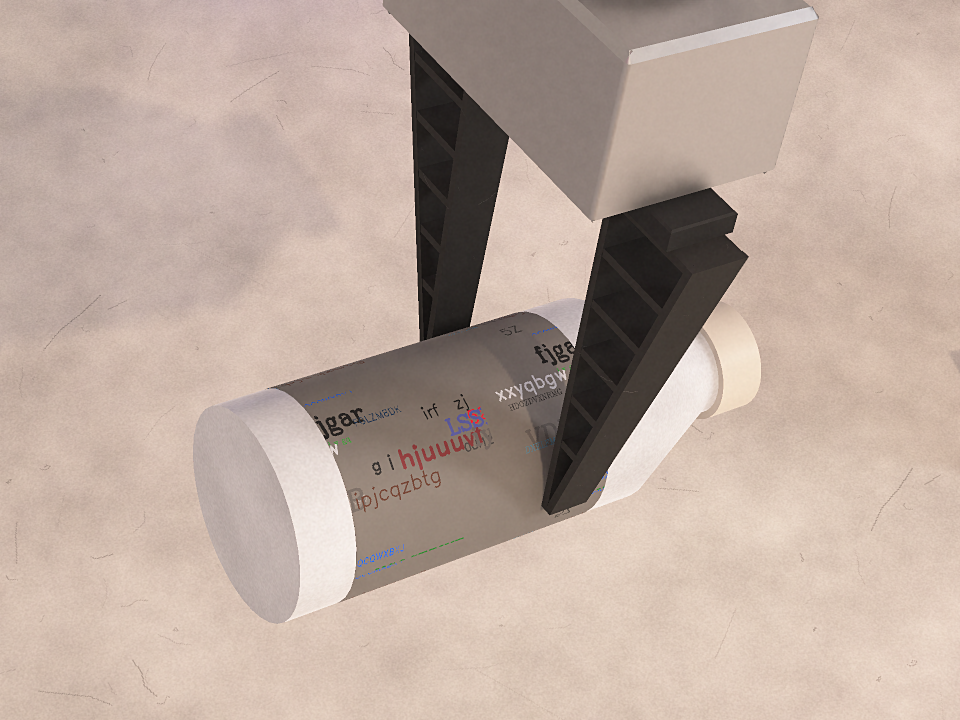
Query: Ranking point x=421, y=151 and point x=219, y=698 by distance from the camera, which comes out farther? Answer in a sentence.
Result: Of point x=421, y=151 and point x=219, y=698, the more remote from the camera is point x=219, y=698.
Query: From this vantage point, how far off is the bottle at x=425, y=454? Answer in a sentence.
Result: The depth of the bottle at x=425, y=454 is 50.2 cm.
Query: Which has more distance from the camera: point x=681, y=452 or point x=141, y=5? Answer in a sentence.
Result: Of the two, point x=141, y=5 and point x=681, y=452, the farther is point x=141, y=5.
